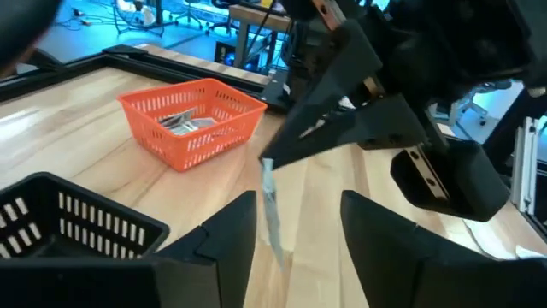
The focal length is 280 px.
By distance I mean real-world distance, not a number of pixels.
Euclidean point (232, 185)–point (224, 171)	2.7 cm
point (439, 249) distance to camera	6.1 cm
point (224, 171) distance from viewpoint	34.6 cm
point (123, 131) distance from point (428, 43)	36.7 cm
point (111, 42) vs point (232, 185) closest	point (232, 185)
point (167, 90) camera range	37.9 cm
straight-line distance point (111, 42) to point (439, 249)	396.6 cm
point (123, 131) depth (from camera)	37.0 cm
